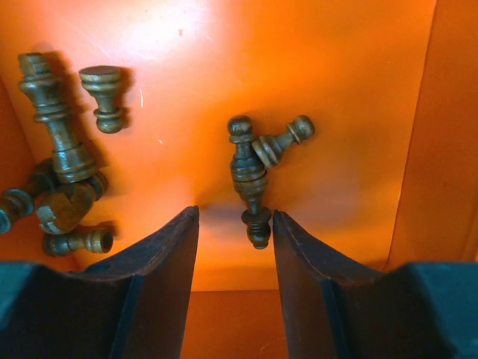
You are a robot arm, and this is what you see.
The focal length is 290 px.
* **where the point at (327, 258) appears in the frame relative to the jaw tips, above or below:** below
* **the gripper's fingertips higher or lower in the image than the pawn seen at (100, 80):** lower
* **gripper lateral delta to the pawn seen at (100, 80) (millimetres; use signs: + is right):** -53
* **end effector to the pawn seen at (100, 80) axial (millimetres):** 22
